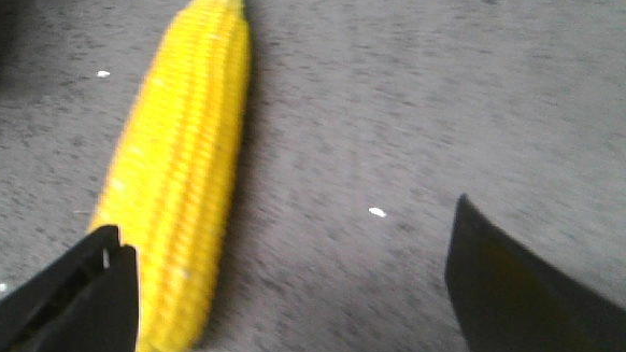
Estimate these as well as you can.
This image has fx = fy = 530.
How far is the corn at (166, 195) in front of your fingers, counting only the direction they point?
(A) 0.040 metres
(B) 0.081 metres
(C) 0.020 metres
B
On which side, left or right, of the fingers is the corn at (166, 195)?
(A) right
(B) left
B
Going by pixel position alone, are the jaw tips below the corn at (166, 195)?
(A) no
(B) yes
B
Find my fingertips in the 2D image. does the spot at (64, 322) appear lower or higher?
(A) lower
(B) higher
A
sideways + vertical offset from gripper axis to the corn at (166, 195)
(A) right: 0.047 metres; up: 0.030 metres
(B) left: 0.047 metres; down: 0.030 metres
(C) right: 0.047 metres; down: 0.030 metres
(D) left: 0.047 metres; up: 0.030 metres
B
